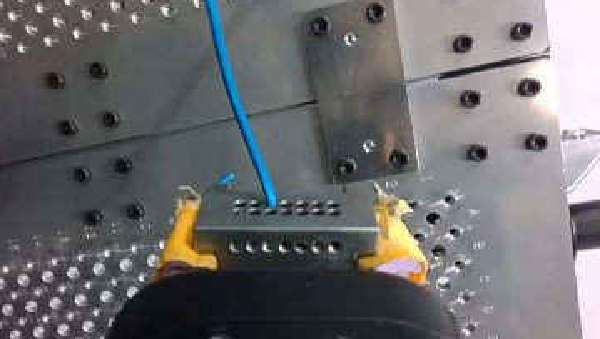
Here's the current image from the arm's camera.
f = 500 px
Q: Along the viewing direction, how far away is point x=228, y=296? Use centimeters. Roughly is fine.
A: Looks like 8 cm.
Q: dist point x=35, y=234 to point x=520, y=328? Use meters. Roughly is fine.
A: It comes to 0.32 m.
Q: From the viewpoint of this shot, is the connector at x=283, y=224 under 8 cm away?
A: No.
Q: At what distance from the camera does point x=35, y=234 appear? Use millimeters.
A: About 338 mm.
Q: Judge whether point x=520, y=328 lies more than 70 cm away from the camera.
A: No.
